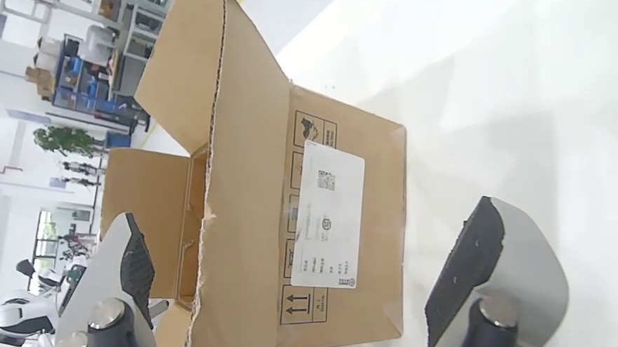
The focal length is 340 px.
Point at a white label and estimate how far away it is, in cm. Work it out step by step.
Pixel: (331, 190)
Edges: (322, 287), (336, 150)
Apparent size = √((336 − 322)² + (287 − 150)²) = 138 px
Real size ≈ 12.6 cm
Distance from the camera = focal length × real size / apparent size = 340 × 12.6 / 138 = 31.0 cm
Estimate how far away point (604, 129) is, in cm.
22.7
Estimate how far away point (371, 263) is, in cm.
33.0
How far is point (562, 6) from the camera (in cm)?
25.9
